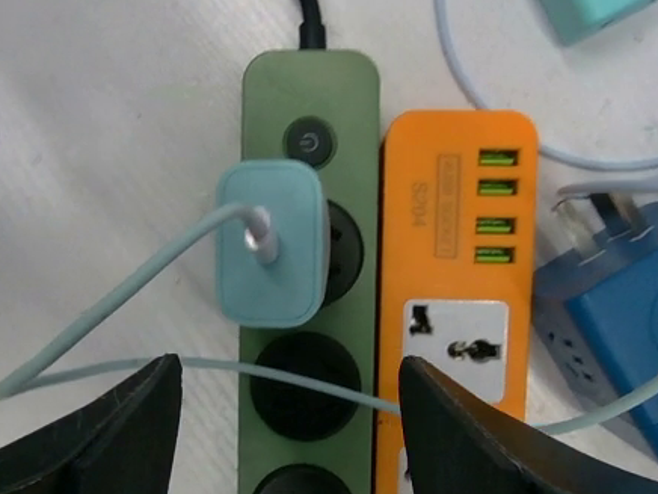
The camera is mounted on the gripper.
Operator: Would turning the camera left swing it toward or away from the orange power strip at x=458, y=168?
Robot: away from
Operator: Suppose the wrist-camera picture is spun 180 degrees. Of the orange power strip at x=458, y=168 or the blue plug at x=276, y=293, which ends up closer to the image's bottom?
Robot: the orange power strip
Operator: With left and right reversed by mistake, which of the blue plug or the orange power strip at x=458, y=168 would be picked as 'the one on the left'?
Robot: the orange power strip
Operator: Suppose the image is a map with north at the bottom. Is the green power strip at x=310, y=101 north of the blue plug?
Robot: no
